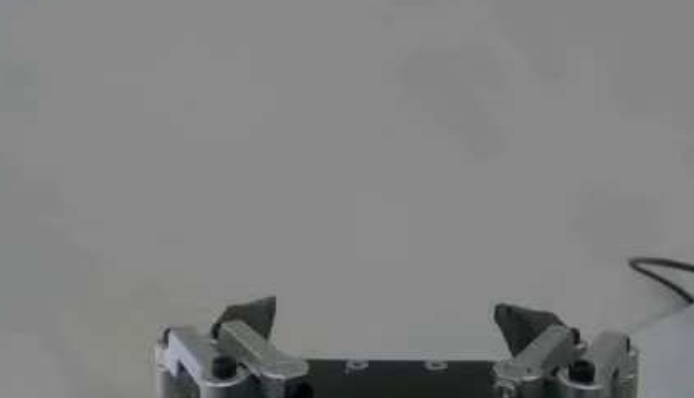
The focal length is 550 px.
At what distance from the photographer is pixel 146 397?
2.140 feet

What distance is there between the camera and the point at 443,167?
0.63m

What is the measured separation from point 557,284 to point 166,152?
48.5 centimetres

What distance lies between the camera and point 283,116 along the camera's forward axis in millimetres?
610

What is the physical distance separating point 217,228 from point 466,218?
0.949 feet

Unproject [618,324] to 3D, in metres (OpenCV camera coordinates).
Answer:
(0.337, 0.155, 0.670)

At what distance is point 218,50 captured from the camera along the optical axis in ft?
1.95

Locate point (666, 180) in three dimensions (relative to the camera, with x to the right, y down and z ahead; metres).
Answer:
(0.383, -0.022, 0.642)

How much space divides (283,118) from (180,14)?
15.6 centimetres

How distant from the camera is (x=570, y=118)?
62.5cm

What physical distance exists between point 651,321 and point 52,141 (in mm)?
738

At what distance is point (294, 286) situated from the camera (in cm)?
64.3

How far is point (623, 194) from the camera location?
2.108ft

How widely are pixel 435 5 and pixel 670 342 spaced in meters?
0.46

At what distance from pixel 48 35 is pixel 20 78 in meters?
0.06

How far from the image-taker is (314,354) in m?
0.66

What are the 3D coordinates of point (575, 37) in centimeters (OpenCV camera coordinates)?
(26.1, -18.4, 61.0)

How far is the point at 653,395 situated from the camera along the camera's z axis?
1.788 feet

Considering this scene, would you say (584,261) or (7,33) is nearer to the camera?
(7,33)
